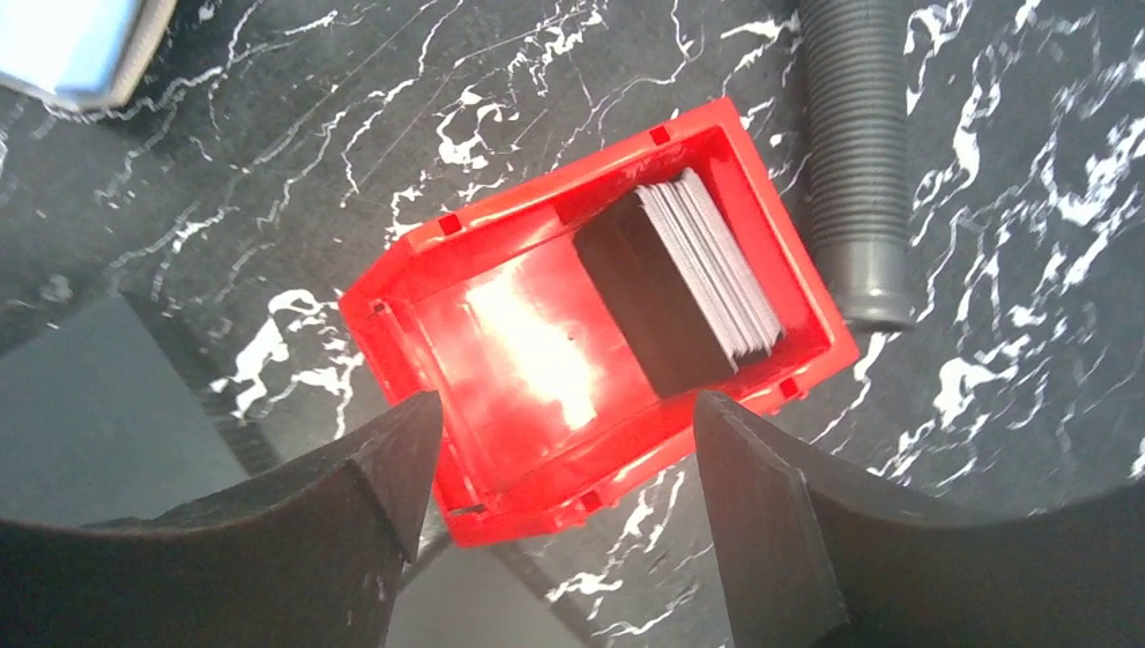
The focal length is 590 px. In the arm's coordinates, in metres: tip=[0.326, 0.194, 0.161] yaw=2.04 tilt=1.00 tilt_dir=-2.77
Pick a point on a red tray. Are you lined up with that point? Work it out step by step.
Red tray: at (478, 320)
Going straight down, the gripper lands at: (521, 404)
Offset right in the picture ~ -0.022 m
Offset up in the picture ~ 0.041 m
Picture right, in the arm's axes = (cos(yaw), sin(yaw)) = (cos(2.04), sin(2.04)) = (-0.452, 0.892)
Picture up, in the arm's axes = (-sin(yaw), cos(yaw)) = (-0.892, -0.452)
Move = offset right * picture right + offset up * picture up = -0.022 * (-0.452, 0.892) + 0.041 * (-0.892, -0.452) = (-0.027, -0.038) m
New position = tip + move = (0.326, 0.194) + (-0.027, -0.038) = (0.299, 0.156) m
Distance to move = sqrt((-0.027)**2 + (-0.038)**2) = 0.047 m
Lined up (within 0.02 m)? 0.047 >= 0.02, so no
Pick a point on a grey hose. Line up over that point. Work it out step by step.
Grey hose: at (852, 27)
Going straight down, the gripper lands at: (521, 404)
Offset right in the picture ~ 0.160 m
Offset up in the picture ~ 0.187 m
Picture right, in the arm's axes = (cos(yaw), sin(yaw)) = (cos(2.04), sin(2.04)) = (-0.452, 0.892)
Picture up, in the arm's axes = (-sin(yaw), cos(yaw)) = (-0.892, -0.452)
Move = offset right * picture right + offset up * picture up = 0.160 * (-0.452, 0.892) + 0.187 * (-0.892, -0.452) = (-0.239, 0.058) m
New position = tip + move = (0.326, 0.194) + (-0.239, 0.058) = (0.087, 0.252) m
Distance to move = sqrt((-0.239)**2 + 0.058**2) = 0.246 m
Lined up to begin with (within 0.02 m)? 0.246 >= 0.02, so no
